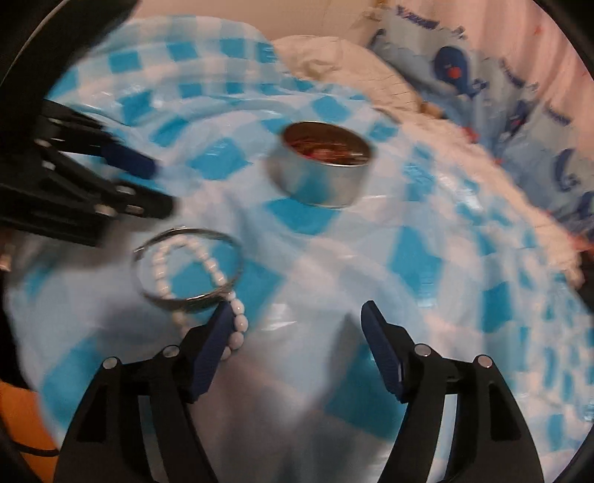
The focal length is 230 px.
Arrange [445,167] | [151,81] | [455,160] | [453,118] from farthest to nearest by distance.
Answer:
[453,118]
[455,160]
[445,167]
[151,81]

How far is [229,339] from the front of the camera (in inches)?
3.87

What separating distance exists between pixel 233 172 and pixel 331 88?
40.8 cm

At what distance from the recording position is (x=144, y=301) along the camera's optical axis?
9.9cm

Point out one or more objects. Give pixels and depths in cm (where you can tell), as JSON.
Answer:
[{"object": "seemingly clear lid", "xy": [189, 269]}, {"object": "metal tin", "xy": [319, 178], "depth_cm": 18.9}]

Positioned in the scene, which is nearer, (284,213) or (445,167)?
(284,213)

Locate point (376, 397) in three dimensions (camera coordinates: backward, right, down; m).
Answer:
(-0.091, 0.039, 0.074)

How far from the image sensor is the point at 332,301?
128mm

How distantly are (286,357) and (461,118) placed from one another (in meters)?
1.123

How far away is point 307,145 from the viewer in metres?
0.234

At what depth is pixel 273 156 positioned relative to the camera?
242mm

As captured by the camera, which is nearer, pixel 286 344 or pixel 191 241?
pixel 286 344

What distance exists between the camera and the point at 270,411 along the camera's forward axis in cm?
8.0

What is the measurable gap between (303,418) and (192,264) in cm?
10.1

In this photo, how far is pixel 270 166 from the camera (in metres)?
0.230

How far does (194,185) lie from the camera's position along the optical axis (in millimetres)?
177

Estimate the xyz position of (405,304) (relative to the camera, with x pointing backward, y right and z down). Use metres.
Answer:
(-0.141, 0.074, 0.039)

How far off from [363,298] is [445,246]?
0.112 meters
